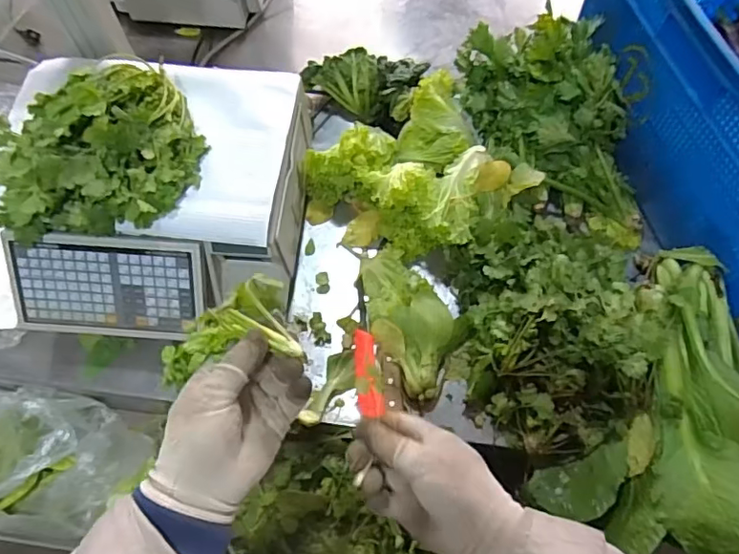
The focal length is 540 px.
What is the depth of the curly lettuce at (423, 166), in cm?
87.4
